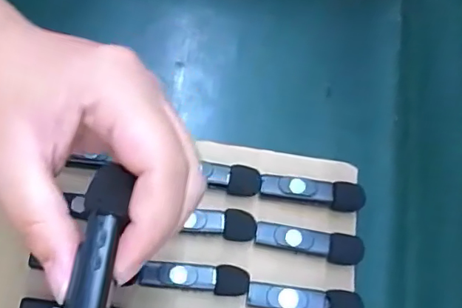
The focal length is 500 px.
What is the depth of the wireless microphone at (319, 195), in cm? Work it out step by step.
Opposite edges: (260, 188), (365, 199)
Real size across the view ≈ 6.8 cm
Size in pixels = √((365 − 260)² + (199 − 188)²) = 106 px
Depth = focal length × real size / size in pixels = 500 × 6.8 / 106 = 32.1 cm
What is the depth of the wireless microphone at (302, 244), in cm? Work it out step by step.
Opposite edges: (255, 236), (363, 252)
Real size across the view ≈ 6.8 cm
Size in pixels = √((363 − 255)² + (252 − 236)²) = 109 px
Depth = focal length × real size / size in pixels = 500 × 6.8 / 109 = 31.2 cm
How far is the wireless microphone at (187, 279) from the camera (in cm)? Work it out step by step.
Opposite edges: (141, 271), (249, 283)
Real size across the view ≈ 6.6 cm
Size in pixels = √((249 − 141)² + (283 − 271)²) = 109 px
Depth = focal length × real size / size in pixels = 500 × 6.6 / 109 = 30.3 cm
